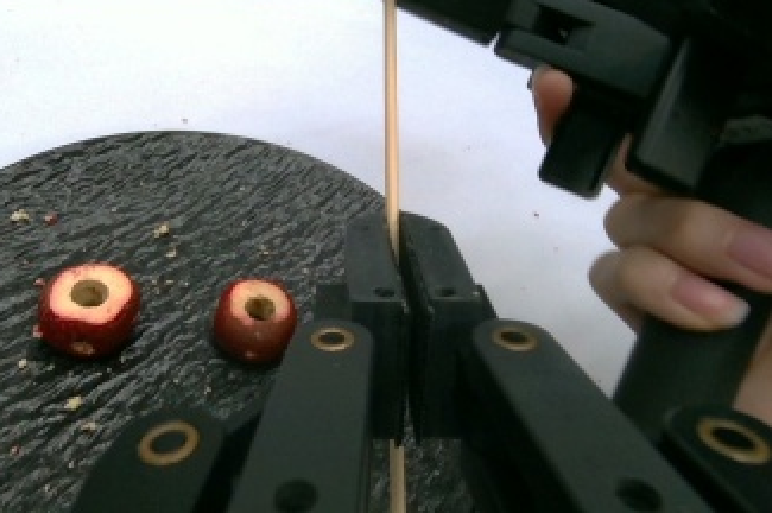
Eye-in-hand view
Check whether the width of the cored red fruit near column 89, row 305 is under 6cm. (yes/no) yes
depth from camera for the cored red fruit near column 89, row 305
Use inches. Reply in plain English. Seen from the camera, the cored red fruit near column 89, row 305 lies at a depth of 6.7in.
